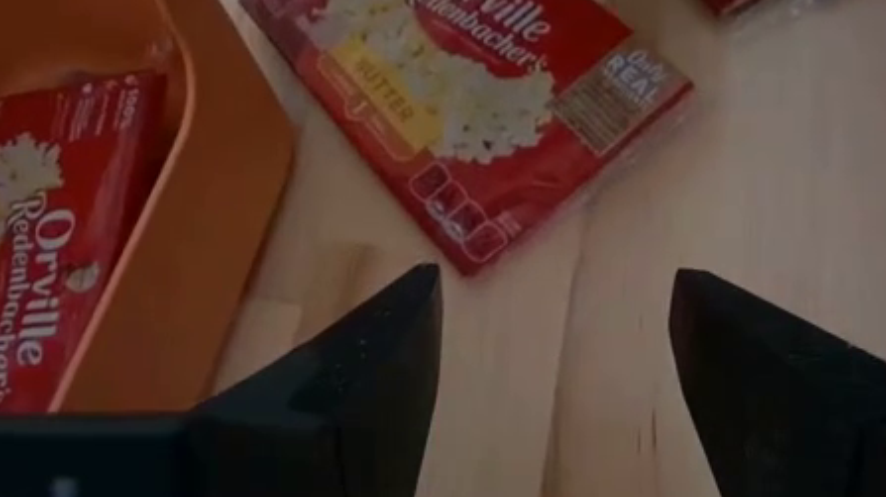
**What is the distance that the fingertips are from the top popcorn bag @ (488,84)?**
13.5 cm

